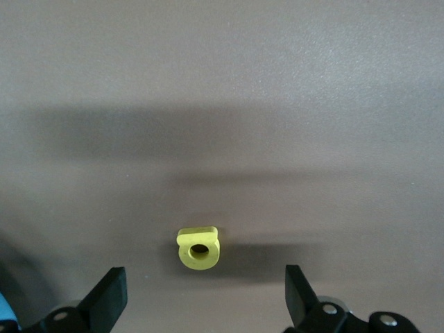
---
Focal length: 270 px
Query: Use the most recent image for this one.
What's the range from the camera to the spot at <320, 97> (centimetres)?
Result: In camera coordinates, the spot at <320, 97> has a depth of 14.1 centimeters.
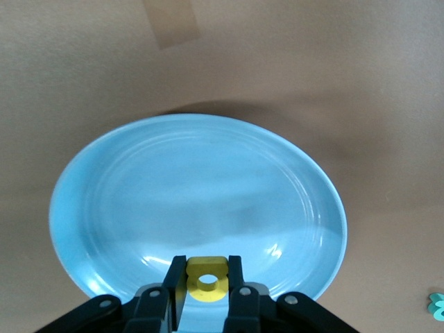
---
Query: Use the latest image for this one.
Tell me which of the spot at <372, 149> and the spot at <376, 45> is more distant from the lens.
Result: Ranking the spot at <372, 149> and the spot at <376, 45> by depth, the farther comes out as the spot at <372, 149>.
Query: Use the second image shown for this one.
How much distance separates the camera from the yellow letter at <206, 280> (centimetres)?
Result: The camera sees the yellow letter at <206, 280> at a depth of 15.9 centimeters.
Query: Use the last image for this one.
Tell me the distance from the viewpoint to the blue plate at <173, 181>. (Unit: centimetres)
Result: Along the camera's viewing axis, the blue plate at <173, 181> is 18.0 centimeters out.
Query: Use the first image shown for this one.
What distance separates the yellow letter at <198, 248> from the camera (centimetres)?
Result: The camera sees the yellow letter at <198, 248> at a depth of 16.5 centimeters.
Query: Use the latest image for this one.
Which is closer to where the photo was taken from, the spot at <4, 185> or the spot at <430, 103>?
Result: Of the spot at <4, 185> and the spot at <430, 103>, the camera is closer to the spot at <430, 103>.
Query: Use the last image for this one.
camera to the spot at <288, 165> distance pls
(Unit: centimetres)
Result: From the lens, the spot at <288, 165> is about 16.8 centimeters away.
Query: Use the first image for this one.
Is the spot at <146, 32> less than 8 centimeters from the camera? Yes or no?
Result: No.
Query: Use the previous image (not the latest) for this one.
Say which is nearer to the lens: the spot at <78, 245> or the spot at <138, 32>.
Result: Between the spot at <78, 245> and the spot at <138, 32>, the lens is nearest to the spot at <138, 32>.
